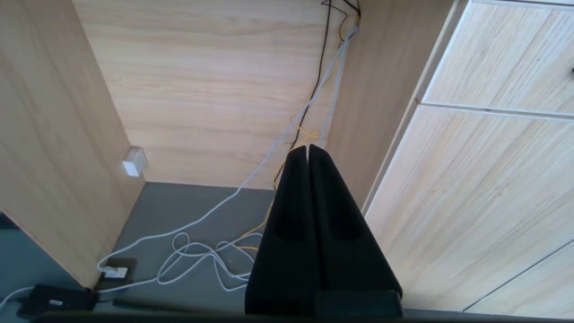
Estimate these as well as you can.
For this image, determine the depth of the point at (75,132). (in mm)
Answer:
847 mm.
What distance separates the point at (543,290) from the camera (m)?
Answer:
0.788 m.
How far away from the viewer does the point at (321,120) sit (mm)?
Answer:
1008 mm.
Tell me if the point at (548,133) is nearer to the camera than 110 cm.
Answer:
Yep.
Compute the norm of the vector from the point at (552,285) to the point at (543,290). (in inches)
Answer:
1.2 in.
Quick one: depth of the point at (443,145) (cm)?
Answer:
45.5 cm.
